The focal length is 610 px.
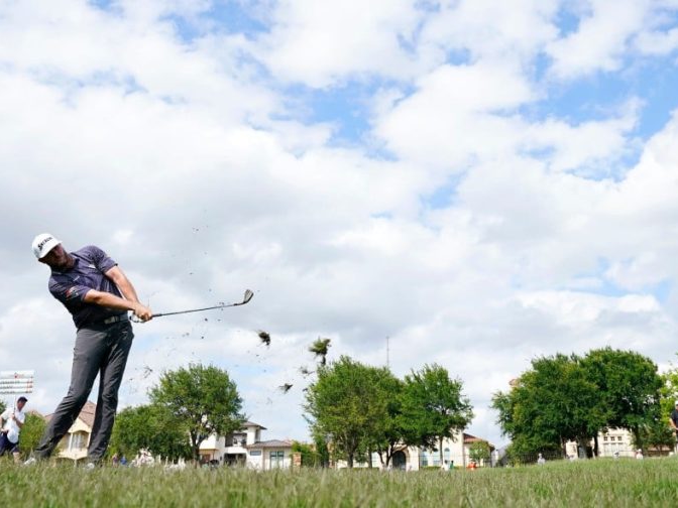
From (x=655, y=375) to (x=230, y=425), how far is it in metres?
47.4

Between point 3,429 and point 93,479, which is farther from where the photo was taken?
point 3,429

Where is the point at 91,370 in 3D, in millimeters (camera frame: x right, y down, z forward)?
(-2854, 1344, 7065)

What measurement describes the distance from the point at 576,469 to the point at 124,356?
6651 millimetres

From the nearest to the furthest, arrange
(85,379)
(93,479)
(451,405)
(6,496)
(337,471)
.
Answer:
(6,496)
(93,479)
(337,471)
(85,379)
(451,405)

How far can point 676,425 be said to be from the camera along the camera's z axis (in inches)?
913

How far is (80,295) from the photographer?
696 centimetres

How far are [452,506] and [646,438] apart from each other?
259 feet

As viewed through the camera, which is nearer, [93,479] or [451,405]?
[93,479]

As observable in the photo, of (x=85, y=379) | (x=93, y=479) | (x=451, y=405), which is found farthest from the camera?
(x=451, y=405)

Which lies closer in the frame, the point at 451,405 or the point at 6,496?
the point at 6,496

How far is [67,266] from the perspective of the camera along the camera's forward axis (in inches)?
284

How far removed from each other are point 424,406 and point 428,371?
382 cm

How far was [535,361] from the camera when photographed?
72.6 metres

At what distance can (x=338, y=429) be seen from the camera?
63247 mm

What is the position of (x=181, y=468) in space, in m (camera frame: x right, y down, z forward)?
(-1.35, 1.83, 5.23)

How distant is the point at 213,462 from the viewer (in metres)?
6.16

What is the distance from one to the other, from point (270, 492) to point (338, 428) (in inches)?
2434

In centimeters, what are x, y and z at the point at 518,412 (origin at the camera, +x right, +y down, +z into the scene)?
(2040, 1811, 7000)

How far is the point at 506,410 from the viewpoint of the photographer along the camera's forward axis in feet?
256

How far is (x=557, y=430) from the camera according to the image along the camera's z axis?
6683cm

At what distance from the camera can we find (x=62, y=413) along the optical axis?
6958mm

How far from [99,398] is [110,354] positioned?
1.80 feet
